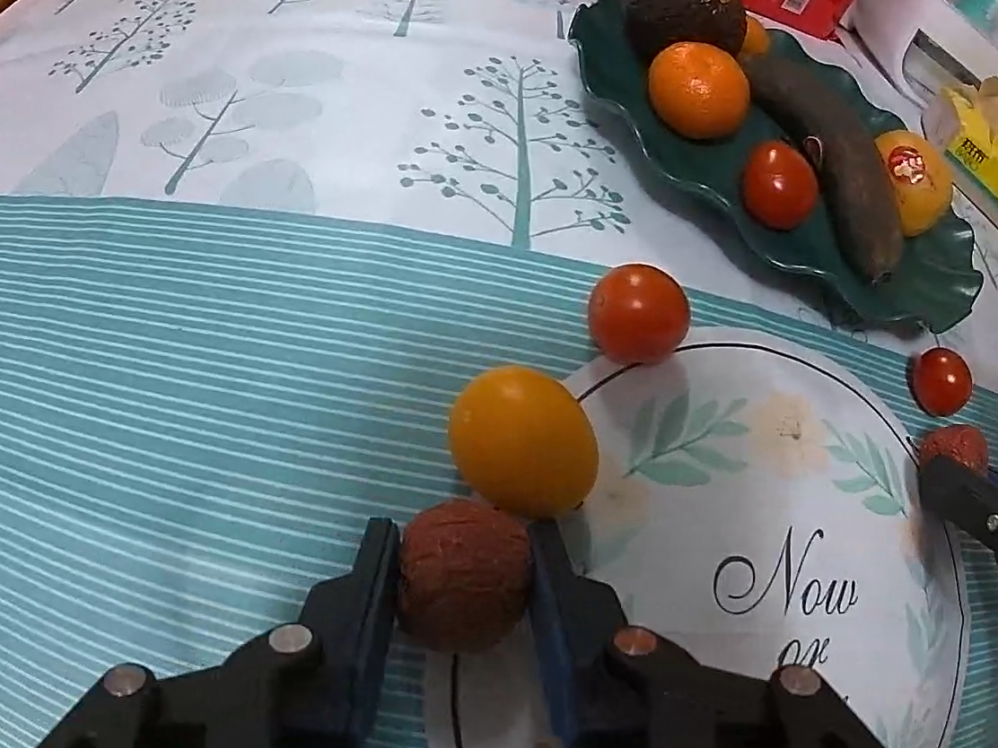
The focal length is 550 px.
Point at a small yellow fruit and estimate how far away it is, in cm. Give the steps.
Location: (522, 440)
Endpoints: (465, 387), (584, 500)
Size in the image = sqrt((584 - 465)^2 + (500 - 387)^2) = 164 px
Actual size: about 3.7 cm
Distance = focal length * actual size / size in the image = 550 * 3.7 / 164 = 12.4 cm
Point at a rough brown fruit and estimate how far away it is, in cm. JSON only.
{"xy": [466, 574], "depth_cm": 10.3}
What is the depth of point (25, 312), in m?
0.144
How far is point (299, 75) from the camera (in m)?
0.207
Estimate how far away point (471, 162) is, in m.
0.188
